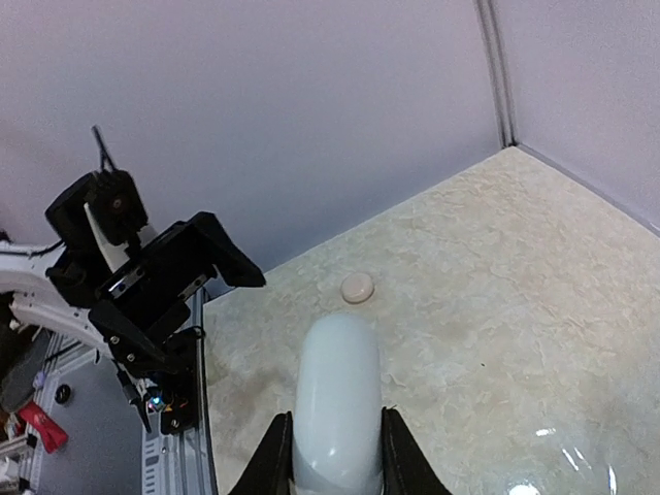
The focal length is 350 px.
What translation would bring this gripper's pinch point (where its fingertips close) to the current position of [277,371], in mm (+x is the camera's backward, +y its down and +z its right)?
(-372, 122, -76)

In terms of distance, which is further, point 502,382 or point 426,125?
point 426,125

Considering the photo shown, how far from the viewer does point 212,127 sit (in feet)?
1.715

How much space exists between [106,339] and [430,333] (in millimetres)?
359

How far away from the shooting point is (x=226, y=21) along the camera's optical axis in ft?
1.427

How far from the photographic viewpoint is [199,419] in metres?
0.446

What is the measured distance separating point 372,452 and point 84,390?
30.76 inches

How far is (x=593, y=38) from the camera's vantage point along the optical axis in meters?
0.342

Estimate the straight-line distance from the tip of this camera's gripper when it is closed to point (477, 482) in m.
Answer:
0.291

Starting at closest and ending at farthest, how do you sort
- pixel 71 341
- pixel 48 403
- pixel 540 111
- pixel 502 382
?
pixel 502 382
pixel 540 111
pixel 48 403
pixel 71 341

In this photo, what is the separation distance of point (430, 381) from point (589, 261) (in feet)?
0.903

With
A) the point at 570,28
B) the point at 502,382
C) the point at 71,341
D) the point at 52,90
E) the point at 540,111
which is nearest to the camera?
the point at 502,382

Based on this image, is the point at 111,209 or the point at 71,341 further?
the point at 71,341

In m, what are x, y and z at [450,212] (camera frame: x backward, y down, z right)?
(-0.573, -0.056, 0.201)

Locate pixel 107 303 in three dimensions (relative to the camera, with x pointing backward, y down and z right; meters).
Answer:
(-0.219, 0.042, -0.163)

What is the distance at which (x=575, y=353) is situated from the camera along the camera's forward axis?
1.052ft

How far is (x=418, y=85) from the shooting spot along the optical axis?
58.1 centimetres

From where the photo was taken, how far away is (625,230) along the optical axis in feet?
1.298

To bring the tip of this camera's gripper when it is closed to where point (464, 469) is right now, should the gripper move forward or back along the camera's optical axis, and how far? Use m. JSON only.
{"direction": "forward", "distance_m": 0.194}

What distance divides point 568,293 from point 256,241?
1.753ft

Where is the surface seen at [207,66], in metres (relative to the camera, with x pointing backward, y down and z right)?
(-0.466, -0.274, -0.189)

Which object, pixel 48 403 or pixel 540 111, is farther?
pixel 48 403

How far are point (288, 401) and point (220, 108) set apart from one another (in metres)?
0.444

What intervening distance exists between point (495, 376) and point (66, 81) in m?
0.723

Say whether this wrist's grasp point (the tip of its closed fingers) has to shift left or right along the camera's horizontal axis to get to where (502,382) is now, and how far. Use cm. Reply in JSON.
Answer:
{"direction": "right", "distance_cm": 18.9}

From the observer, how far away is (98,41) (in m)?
0.385

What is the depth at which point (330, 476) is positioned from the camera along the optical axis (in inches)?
2.66
